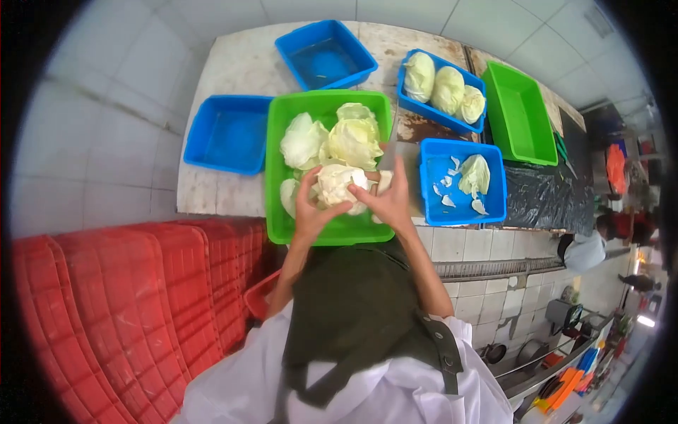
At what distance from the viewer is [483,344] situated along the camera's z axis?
1547 mm

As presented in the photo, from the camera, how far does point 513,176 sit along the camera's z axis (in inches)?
25.50

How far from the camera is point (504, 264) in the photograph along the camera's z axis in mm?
1590

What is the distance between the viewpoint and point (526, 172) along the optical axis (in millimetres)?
646

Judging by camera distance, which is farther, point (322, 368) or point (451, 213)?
point (451, 213)

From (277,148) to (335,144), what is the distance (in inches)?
6.18

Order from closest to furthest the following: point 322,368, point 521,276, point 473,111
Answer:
1. point 322,368
2. point 473,111
3. point 521,276

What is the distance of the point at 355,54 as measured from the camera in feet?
1.811

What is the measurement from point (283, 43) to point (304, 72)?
134 millimetres

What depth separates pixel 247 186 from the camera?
0.624 metres

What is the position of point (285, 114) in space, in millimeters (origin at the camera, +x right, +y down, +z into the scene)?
(-156, -281, 513)

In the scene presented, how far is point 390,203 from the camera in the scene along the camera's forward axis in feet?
1.238

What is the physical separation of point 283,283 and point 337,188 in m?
0.223

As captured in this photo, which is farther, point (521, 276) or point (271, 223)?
point (521, 276)

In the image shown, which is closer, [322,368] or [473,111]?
[322,368]

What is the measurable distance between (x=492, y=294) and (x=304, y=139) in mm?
2005

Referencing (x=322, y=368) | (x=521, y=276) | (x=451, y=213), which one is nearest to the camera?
(x=322, y=368)

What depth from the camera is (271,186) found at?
1.687 feet

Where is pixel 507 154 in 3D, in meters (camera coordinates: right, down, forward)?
(0.550, -0.221, 0.555)

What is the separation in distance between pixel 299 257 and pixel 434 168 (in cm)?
48.8

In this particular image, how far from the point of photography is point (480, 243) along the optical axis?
1.576 metres

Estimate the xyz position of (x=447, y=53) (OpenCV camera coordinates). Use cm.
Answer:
(41.6, -67.3, 60.9)

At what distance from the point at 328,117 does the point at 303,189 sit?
0.305 m
